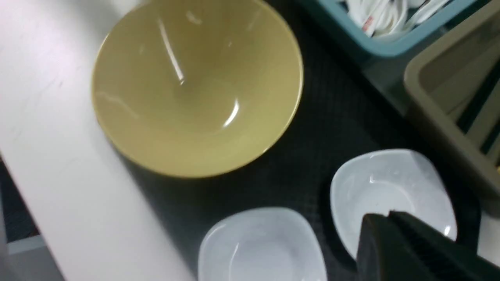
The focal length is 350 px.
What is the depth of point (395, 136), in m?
0.435
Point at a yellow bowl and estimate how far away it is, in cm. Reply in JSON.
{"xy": [197, 79], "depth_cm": 44.7}
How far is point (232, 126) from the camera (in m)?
0.427
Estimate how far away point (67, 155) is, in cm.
42.4
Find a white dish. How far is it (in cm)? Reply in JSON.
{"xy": [259, 245], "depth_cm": 38.8}
